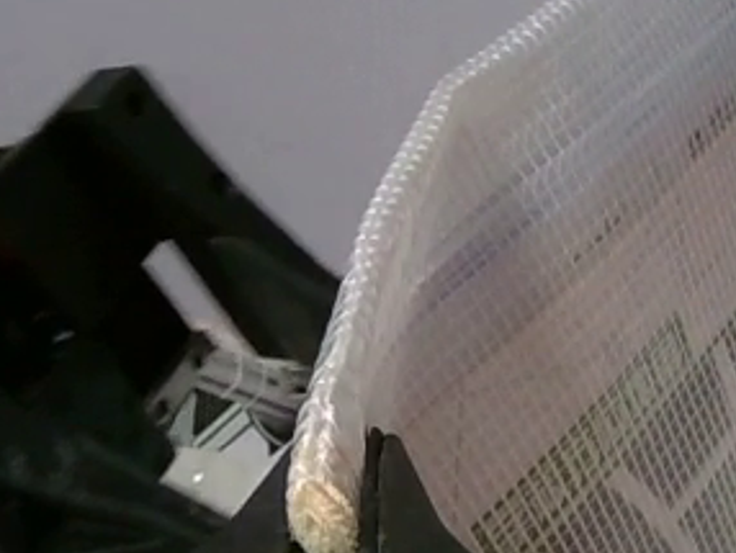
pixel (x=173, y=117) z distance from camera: 29.6 centimeters.
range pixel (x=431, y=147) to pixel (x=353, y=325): 3.7 centimeters.
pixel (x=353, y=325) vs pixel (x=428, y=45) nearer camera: Pixel (x=353, y=325).
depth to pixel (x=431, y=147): 16.0 centimeters.
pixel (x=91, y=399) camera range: 29.4 centimeters.
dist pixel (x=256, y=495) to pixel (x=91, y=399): 19.3 centimeters.
